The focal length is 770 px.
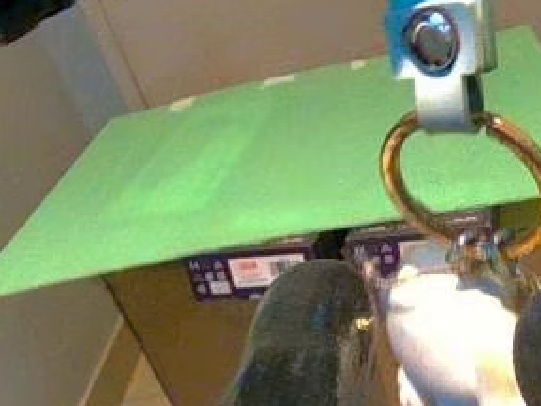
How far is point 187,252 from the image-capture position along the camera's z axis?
752 millimetres

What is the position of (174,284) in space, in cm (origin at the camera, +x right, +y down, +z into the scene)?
(-10.5, 9.1, 87.5)

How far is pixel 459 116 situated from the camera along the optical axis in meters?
0.099

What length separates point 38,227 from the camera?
2.983ft

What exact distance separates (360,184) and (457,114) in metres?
0.657

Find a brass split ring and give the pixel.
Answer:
(468, 174)

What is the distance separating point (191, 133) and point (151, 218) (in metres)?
0.213

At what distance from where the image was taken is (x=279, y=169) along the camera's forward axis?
2.763ft

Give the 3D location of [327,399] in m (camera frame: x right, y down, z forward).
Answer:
(0.005, 0.018, 0.068)

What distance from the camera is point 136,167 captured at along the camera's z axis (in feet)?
3.201

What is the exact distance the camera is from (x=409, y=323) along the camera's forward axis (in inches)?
4.29

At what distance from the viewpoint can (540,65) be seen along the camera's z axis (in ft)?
2.835

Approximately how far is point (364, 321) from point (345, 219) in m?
0.616

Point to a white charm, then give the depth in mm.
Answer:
(457, 355), 105 mm

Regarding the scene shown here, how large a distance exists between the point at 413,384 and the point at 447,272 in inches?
0.71

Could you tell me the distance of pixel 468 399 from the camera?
0.105 m
